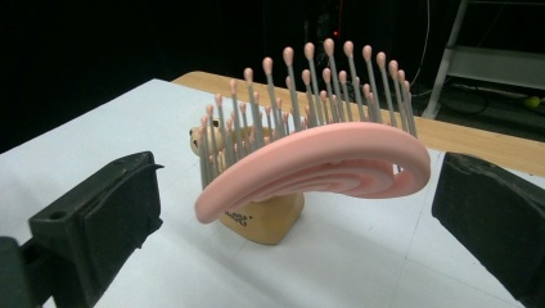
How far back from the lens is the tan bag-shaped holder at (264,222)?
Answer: The camera is 216 mm from the tan bag-shaped holder at (264,222).
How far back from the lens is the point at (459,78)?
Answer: The camera is 1747 mm from the point at (459,78).
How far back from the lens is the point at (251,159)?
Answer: The camera is 77 mm from the point at (251,159).
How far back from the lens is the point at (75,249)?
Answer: The camera is 56 mm from the point at (75,249).
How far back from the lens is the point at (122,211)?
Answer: The camera is 70 mm from the point at (122,211).
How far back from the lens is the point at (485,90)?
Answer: The camera is 1704 mm from the point at (485,90).
